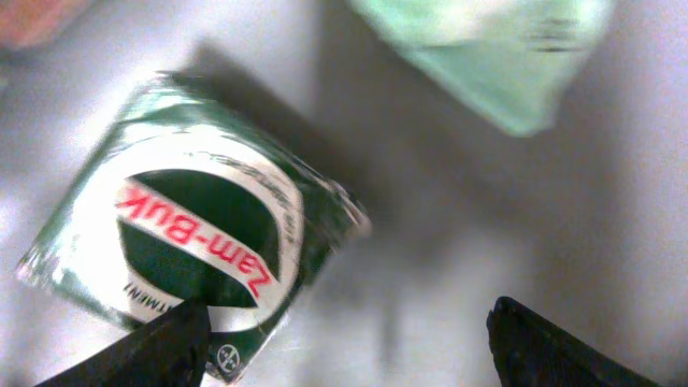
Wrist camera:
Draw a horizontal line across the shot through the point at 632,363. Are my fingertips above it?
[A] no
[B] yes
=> B
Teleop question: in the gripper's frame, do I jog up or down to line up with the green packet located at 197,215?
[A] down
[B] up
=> B
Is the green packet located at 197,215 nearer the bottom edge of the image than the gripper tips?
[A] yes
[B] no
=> B
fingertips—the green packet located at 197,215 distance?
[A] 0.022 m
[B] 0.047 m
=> B
